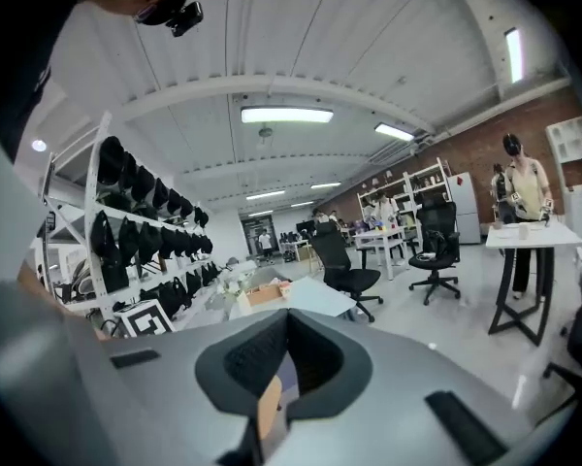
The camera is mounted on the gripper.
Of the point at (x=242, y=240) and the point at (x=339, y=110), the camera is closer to the point at (x=339, y=110).
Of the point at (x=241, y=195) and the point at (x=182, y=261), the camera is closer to the point at (x=182, y=261).
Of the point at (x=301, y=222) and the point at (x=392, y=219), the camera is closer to the point at (x=392, y=219).
